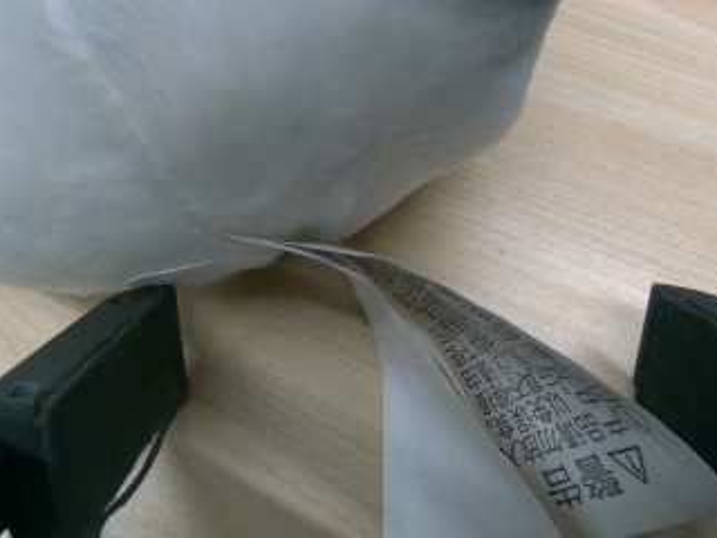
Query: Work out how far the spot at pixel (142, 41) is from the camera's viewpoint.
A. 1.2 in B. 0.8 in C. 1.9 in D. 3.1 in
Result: C. 1.9 in
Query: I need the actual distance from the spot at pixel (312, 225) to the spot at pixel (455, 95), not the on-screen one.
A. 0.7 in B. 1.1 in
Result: B. 1.1 in
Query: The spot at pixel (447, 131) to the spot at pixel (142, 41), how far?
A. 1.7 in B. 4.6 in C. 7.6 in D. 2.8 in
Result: A. 1.7 in
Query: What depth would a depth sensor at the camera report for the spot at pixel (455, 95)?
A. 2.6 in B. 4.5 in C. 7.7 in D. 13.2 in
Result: A. 2.6 in
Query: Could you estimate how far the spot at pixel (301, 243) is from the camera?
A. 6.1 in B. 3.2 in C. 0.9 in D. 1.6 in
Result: B. 3.2 in
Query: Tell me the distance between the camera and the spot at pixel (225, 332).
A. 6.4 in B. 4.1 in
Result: B. 4.1 in
